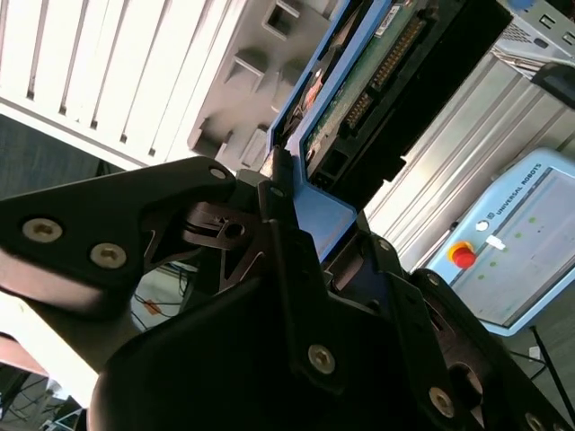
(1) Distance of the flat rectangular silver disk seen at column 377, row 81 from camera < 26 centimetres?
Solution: Yep
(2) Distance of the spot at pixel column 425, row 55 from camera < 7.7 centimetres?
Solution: Nope
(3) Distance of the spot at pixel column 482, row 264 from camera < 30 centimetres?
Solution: Nope
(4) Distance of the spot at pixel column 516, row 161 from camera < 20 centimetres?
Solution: Nope
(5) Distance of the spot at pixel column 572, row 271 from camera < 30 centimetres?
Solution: Nope
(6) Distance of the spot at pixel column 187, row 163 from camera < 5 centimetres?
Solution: Nope
